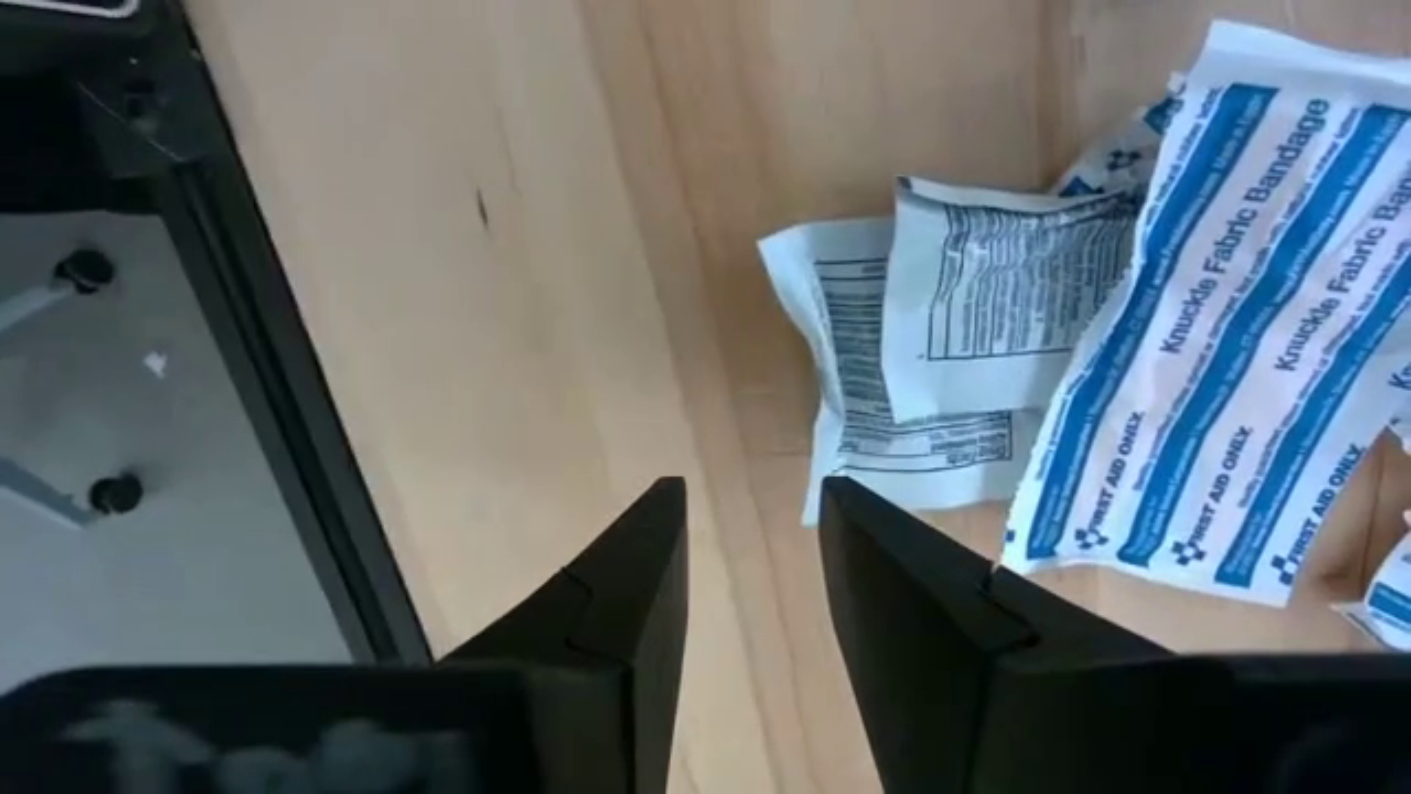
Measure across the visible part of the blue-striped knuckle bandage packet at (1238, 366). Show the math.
Real size ≈ 8.5 cm
Opposite edges: (1149, 578), (1368, 58)
Size in the image = sqrt((1368 - 1149)^2 + (578 - 58)^2) = 564 px
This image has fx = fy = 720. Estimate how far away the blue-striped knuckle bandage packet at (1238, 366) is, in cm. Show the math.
Distance = focal length * real size / size in the image = 720 * 8.5 / 564 = 10.9 cm
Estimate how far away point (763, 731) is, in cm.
15.6
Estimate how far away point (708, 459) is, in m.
0.137
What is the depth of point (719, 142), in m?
0.117
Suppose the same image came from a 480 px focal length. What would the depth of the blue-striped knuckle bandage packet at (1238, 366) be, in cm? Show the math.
Distance = focal length * real size / size in the image = 480 * 8.5 / 564 = 7.2 cm
